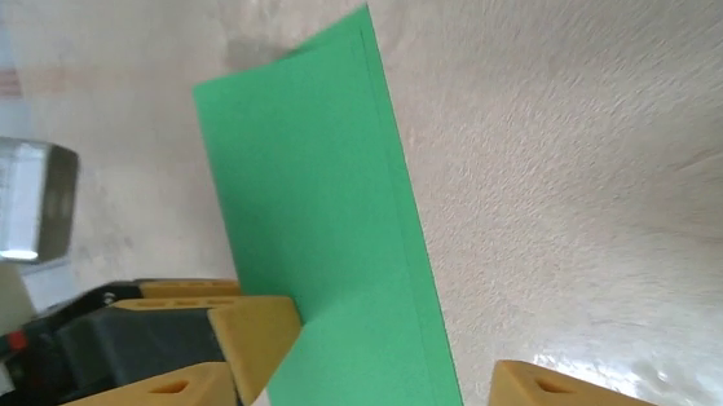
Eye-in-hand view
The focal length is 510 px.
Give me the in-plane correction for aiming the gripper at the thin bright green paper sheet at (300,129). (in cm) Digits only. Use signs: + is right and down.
(-2.3, -1.3)

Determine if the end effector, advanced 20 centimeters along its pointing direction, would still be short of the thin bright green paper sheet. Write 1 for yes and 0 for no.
0

